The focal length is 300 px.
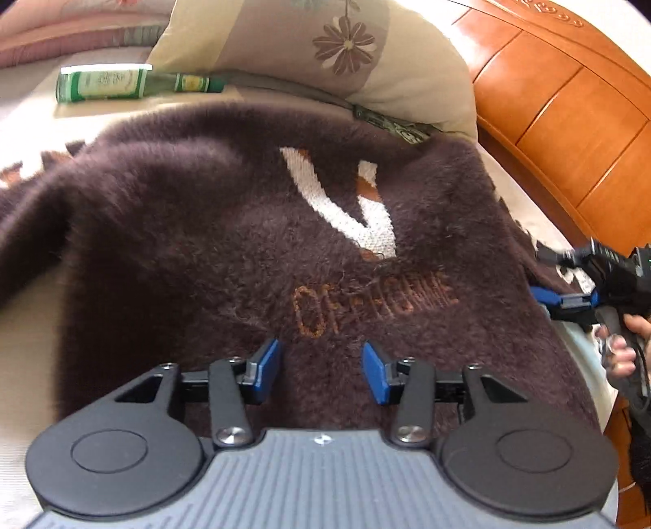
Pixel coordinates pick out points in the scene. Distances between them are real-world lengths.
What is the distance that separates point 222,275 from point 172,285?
0.028 m

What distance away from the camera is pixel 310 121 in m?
0.249

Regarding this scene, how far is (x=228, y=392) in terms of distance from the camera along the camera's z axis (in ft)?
0.261

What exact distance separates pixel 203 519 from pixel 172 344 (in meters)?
0.107

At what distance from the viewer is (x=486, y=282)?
24.4 cm

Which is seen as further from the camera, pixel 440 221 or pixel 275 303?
pixel 440 221

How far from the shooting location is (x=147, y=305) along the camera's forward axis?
12.4 centimetres

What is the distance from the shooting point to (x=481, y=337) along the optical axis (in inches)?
8.07

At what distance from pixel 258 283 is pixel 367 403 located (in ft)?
0.280

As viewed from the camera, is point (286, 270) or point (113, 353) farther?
point (286, 270)

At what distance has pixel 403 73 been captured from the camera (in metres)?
0.428

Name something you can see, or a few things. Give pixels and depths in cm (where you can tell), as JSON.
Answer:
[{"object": "pale bed sheet", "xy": [28, 358]}, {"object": "green glass bottle", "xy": [122, 83]}, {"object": "floral pillow", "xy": [325, 48], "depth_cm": 37.5}, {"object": "orange wooden headboard", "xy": [570, 121]}, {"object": "fuzzy dark brown sweater", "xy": [212, 228], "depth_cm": 16.7}]

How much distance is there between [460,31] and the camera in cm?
65.3

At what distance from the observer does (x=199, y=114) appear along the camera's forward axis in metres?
0.197

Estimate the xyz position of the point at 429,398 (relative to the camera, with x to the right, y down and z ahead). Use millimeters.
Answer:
(29, 34, 75)

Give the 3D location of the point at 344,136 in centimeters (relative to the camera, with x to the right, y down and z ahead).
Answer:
(2.0, -12.9, 26.6)

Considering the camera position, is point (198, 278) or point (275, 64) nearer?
point (198, 278)

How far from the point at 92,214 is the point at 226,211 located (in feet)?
0.277
